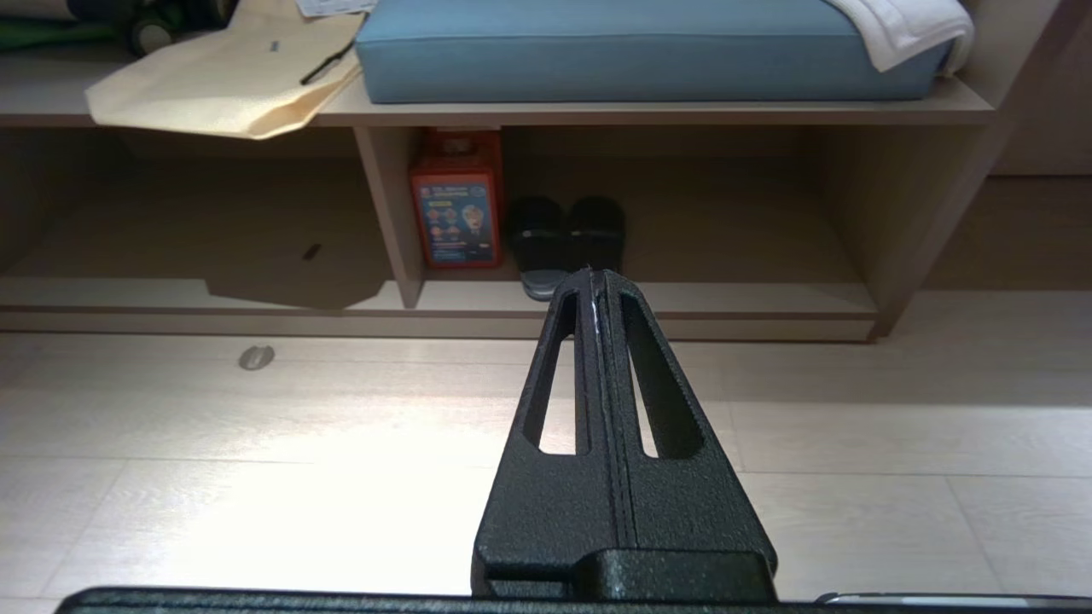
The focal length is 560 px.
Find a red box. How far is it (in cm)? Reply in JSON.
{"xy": [456, 169], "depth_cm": 88.9}
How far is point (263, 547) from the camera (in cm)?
73.1
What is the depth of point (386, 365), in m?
0.945
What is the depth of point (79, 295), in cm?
98.0
